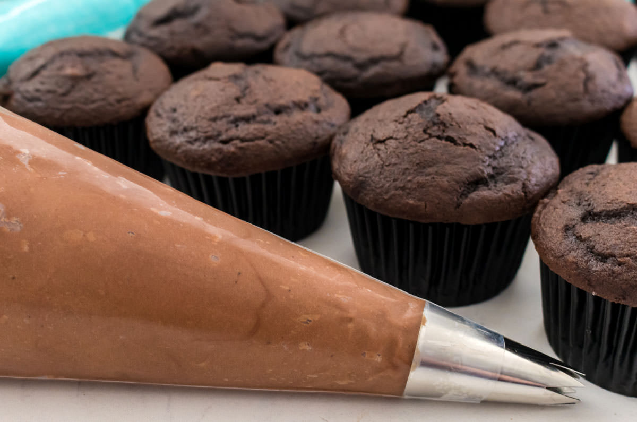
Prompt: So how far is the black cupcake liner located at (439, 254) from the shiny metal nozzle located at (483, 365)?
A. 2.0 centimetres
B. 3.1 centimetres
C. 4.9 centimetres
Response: C. 4.9 centimetres

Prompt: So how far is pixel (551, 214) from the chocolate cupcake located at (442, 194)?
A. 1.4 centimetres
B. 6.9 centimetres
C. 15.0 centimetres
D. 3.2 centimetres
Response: D. 3.2 centimetres

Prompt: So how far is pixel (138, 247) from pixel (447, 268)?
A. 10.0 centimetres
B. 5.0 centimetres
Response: A. 10.0 centimetres

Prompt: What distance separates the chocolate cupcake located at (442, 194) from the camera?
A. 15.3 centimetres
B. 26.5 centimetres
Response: B. 26.5 centimetres

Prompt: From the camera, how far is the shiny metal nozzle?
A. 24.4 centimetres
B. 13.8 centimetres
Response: A. 24.4 centimetres

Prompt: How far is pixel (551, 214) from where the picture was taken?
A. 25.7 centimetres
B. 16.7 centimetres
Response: A. 25.7 centimetres

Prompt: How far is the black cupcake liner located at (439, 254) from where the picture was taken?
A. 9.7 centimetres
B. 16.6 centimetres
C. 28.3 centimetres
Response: C. 28.3 centimetres

